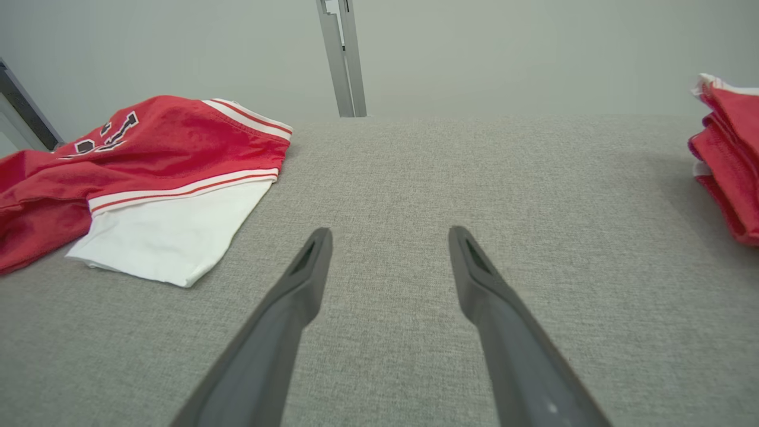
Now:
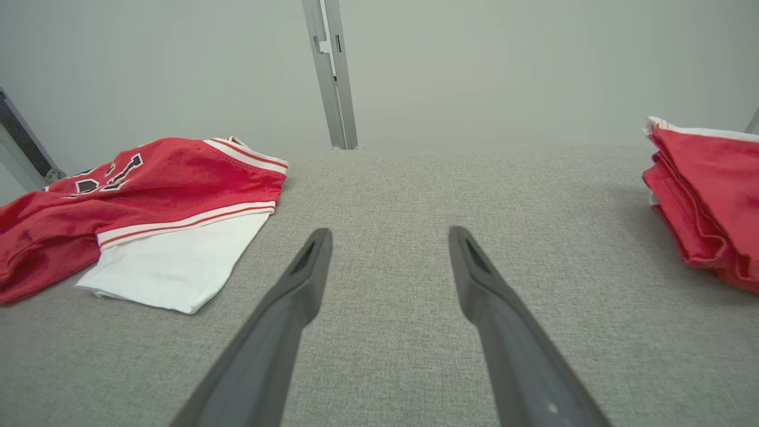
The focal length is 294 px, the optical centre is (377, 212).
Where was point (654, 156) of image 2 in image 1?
[706, 119]
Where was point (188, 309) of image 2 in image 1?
[184, 283]
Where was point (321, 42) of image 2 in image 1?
[328, 2]
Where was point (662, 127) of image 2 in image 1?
[715, 86]
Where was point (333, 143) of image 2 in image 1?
[340, 110]
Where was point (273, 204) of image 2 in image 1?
[275, 171]
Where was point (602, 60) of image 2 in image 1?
[634, 22]
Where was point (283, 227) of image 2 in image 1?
[286, 196]
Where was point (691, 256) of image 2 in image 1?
[749, 231]
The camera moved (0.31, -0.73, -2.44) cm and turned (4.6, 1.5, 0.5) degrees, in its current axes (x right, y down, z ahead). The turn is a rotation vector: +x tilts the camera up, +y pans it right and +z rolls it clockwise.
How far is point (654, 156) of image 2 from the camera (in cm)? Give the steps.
In image 1: (706, 119)
Lens distortion: too large to triangulate
Depth ≈ 24.1 cm
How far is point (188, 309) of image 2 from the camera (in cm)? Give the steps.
In image 1: (184, 283)
Lens distortion: small
Corrected for the turn = (184, 283) rotated by (-4.6, -1.5, -0.5) degrees = (169, 312)
Parallax in x = 169 − 188 = -19 px
Pixels from centre = 169 − 377 = -208 px
Depth = (focal length × move right − pixels from centre × move ahead) / parallax = (294 × 0.31 − (-208) × (-2.44)) / (-19) = (91.14 − 507.52) / (-19) = -416.38 / (-19) = 21.9 cm
